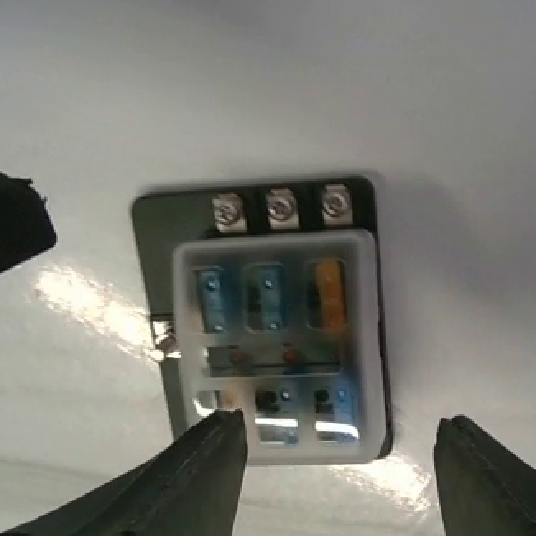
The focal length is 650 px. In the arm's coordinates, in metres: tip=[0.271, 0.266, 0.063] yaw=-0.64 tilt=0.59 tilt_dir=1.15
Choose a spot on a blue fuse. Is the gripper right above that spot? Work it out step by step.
Blue fuse: at (209, 280)
Where the gripper would land: (342, 393)
Gap right in the picture: about -0.035 m
Gap up in the picture: about 0.029 m
Picture right, in the arm's axes = (cos(yaw), sin(yaw)) = (cos(-0.64), sin(-0.64)) = (0.802, -0.597)
Picture up, in the arm's axes = (-sin(yaw), cos(yaw)) = (0.597, 0.802)
Move = gap right * picture right + gap up * picture up = -0.035 * (0.802, -0.597) + 0.029 * (0.597, 0.802) = (-0.011, 0.044) m
New position = tip + move = (0.271, 0.266) + (-0.011, 0.044) = (0.260, 0.310) m
Length of the move = sqrt((-0.011)^2 + 0.044^2) = 0.045 m
Lined up (within 0.02 m)? 0.045 >= 0.02, so no
